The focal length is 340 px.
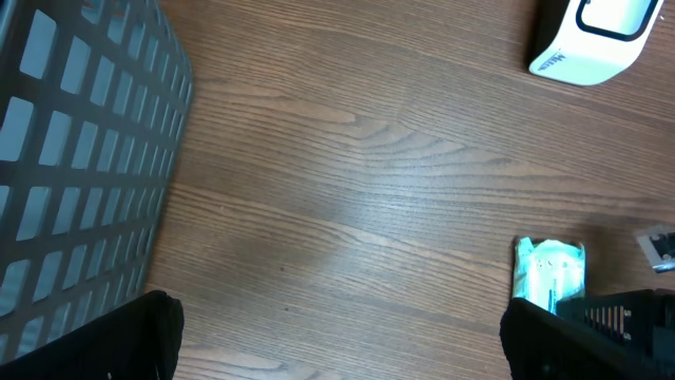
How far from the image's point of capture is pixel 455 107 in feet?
1.30

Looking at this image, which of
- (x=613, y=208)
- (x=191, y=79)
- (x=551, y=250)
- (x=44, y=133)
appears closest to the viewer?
(x=44, y=133)

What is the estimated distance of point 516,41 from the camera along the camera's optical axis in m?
0.40

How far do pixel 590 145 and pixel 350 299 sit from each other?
337 mm

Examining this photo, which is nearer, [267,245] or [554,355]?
[554,355]

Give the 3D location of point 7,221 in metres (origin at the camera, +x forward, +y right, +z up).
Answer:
(0.149, -0.146, -0.013)

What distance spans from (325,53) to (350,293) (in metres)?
0.27

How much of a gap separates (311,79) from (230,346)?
308 millimetres

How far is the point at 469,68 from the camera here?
0.40 meters

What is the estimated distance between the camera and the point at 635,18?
33.8cm

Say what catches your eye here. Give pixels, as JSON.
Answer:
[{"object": "dark mesh basket", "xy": [73, 158]}]

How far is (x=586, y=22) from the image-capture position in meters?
0.34

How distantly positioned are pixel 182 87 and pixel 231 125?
0.206 ft

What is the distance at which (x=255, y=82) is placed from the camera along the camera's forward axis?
38.1cm

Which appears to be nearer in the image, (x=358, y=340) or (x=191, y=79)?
(x=191, y=79)

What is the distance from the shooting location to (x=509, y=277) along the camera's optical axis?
39.4 centimetres

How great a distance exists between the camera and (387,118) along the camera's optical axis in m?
0.39

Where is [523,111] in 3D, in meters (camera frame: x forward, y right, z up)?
(0.401, 0.217, 0.094)
